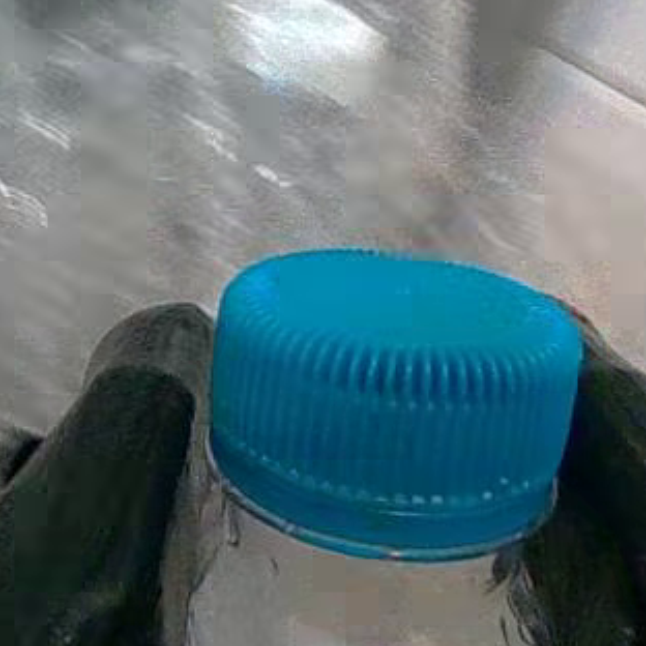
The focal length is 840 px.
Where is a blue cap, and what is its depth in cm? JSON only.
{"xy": [392, 392], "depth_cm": 6.1}
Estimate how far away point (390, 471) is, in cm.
6.2
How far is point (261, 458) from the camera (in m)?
0.067
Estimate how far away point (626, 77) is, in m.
0.531
